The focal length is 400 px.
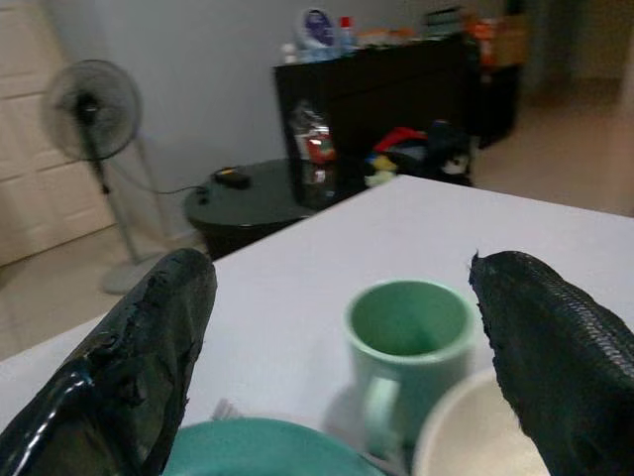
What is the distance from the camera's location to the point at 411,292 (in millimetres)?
271

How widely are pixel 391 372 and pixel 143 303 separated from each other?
0.178m

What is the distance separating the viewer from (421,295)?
26.9 centimetres

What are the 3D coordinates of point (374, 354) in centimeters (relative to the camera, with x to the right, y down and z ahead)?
(3.2, 6.7, 22.2)

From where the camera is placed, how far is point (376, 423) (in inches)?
8.06

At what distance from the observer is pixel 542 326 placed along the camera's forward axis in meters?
0.072

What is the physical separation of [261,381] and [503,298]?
268mm

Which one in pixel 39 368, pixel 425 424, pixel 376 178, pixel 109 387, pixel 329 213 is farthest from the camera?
pixel 376 178

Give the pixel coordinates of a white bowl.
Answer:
[475, 438]

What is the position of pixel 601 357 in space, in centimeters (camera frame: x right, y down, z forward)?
(4.4, 1.9, 6.1)

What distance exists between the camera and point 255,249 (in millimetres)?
524

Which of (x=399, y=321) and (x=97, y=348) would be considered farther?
(x=399, y=321)

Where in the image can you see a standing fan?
(92, 110)

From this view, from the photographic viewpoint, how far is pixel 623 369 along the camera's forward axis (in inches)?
2.32

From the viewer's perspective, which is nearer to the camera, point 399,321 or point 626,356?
point 626,356

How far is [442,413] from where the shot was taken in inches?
7.70

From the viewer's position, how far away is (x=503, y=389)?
9.1 centimetres
